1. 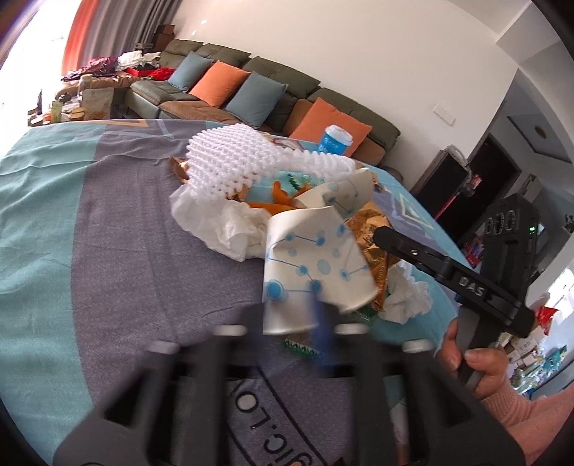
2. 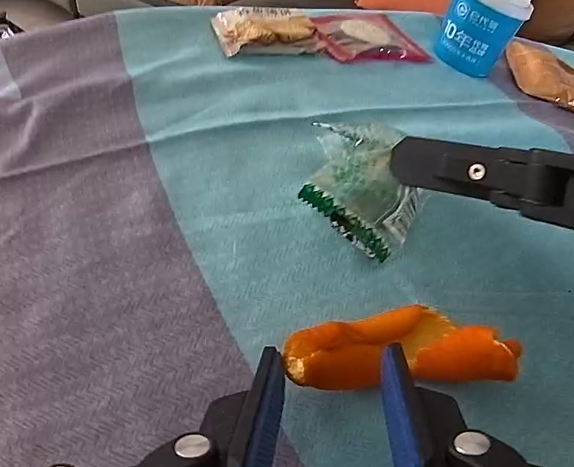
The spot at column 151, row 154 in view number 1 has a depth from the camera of 0.207 m.
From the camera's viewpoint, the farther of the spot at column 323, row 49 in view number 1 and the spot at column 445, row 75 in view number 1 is the spot at column 323, row 49 in view number 1.
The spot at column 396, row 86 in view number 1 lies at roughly 1.245 m from the camera.
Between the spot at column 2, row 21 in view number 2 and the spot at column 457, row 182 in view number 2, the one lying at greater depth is the spot at column 2, row 21 in view number 2.
